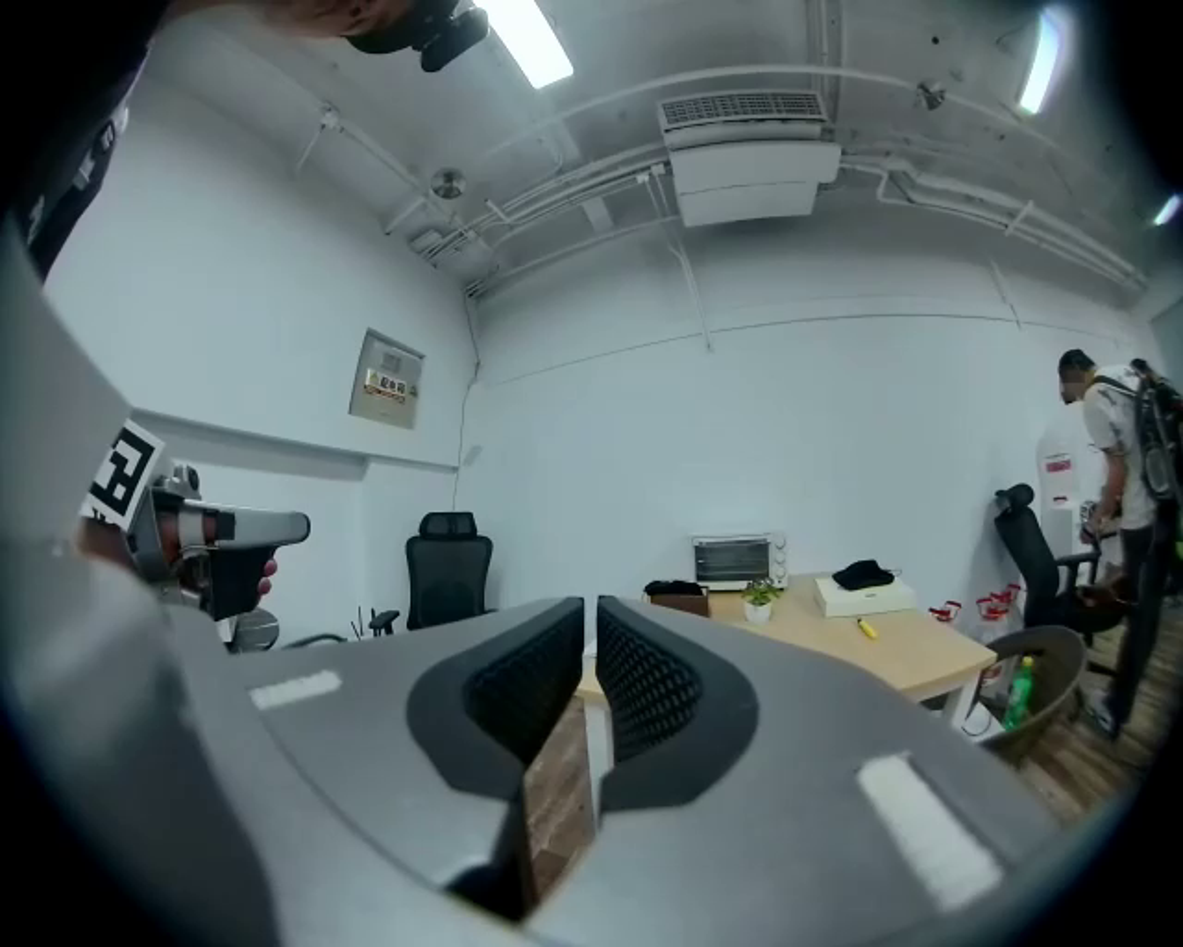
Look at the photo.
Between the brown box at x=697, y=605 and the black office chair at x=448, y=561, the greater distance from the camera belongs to the black office chair.
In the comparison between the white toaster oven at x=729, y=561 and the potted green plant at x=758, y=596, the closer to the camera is the potted green plant.
